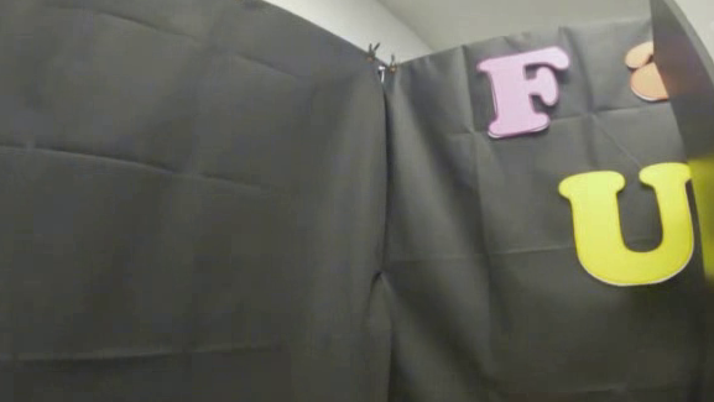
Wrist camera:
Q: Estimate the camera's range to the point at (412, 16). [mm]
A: 2426 mm
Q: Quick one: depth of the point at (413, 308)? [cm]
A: 103.6 cm
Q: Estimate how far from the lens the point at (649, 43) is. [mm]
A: 858 mm
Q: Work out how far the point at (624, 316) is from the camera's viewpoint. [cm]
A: 71.3 cm
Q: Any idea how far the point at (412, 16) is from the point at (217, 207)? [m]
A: 2.275 m
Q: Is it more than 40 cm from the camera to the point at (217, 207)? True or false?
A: true
